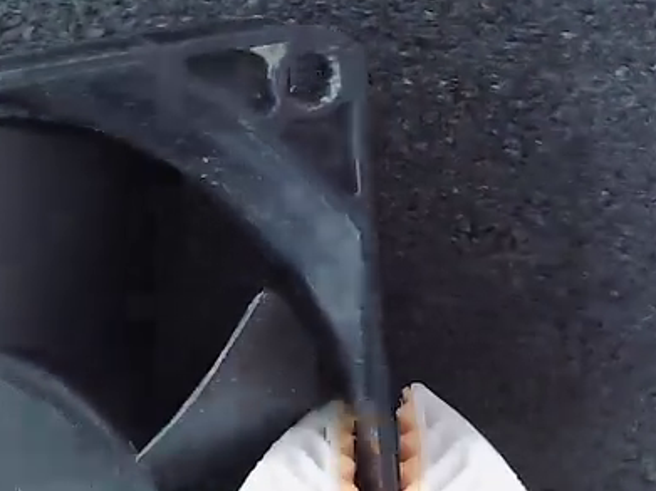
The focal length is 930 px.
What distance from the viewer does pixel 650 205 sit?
10.9cm

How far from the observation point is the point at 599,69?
0.10 m

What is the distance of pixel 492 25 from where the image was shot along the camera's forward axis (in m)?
0.11

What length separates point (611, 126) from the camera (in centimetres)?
10.7

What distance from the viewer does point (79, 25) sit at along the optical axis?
0.375ft

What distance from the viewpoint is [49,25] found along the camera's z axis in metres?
0.12

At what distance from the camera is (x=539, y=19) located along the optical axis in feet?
0.34

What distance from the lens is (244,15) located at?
0.363 feet

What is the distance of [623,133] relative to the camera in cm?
10.7
